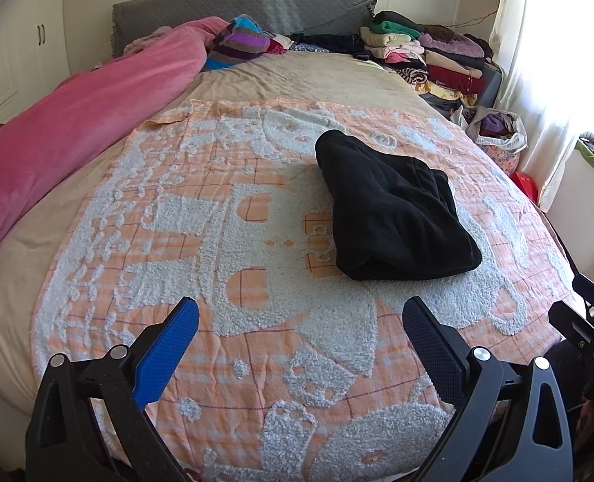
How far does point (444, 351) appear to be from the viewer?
2.79 inches

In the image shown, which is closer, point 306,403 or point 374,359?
point 306,403

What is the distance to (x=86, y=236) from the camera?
285mm

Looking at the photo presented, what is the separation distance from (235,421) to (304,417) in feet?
0.203

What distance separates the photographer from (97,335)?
0.197 metres

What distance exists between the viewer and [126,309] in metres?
0.224

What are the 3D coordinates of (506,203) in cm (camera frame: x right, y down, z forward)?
(47.1, -7.9, 41.6)

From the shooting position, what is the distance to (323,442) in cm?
17.0

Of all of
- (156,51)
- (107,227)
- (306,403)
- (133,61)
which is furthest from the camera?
(156,51)

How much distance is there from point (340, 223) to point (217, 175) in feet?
0.753

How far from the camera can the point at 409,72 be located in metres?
1.244

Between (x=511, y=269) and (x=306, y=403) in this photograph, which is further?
(x=511, y=269)

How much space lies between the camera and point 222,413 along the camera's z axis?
0.181 m

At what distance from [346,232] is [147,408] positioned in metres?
0.272

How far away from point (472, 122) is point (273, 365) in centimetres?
167.1

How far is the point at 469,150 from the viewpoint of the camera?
0.566 m

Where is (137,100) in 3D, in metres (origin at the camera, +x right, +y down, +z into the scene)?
(-0.425, -0.367, 0.493)

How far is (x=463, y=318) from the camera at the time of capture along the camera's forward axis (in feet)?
0.813

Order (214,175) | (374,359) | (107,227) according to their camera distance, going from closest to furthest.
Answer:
(374,359), (107,227), (214,175)

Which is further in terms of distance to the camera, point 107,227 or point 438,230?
point 107,227

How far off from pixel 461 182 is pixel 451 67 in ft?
4.889

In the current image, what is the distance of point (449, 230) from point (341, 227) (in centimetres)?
13.0

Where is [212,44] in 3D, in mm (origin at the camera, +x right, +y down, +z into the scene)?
(-390, -886, 839)
